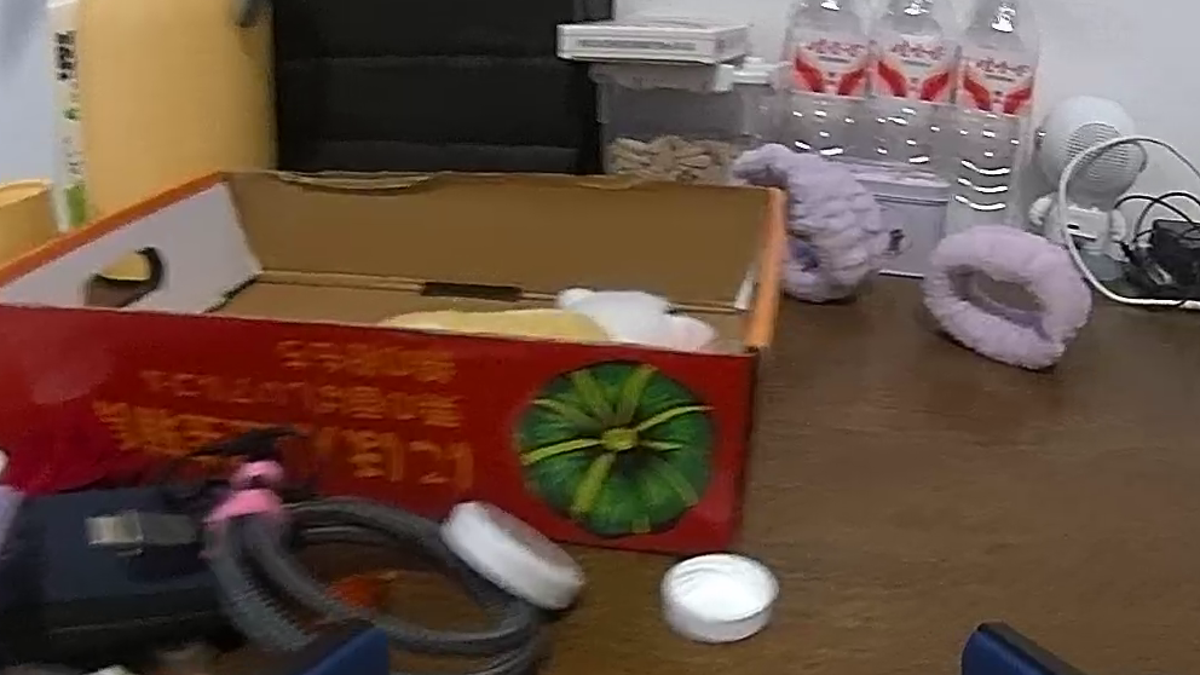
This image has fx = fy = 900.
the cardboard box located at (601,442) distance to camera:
26.4 cm
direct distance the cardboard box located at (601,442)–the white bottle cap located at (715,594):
5.5 cm
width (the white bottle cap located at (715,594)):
3.2 cm
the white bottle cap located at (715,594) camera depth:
25.0 cm
